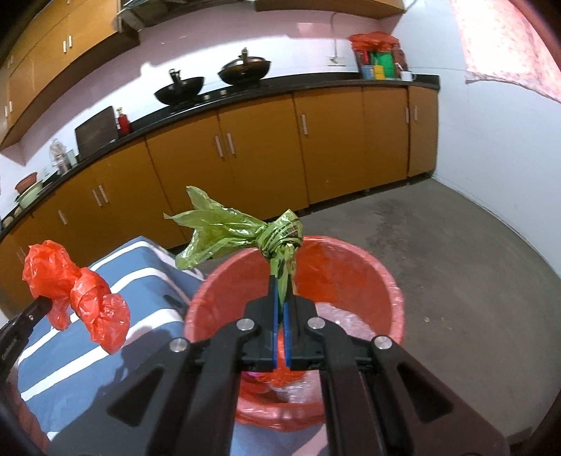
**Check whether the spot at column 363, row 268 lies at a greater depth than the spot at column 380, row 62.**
no

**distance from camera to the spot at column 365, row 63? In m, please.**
1.197

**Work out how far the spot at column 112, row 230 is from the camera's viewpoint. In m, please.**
0.990

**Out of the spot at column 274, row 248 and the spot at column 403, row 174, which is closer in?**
spot at column 274, row 248

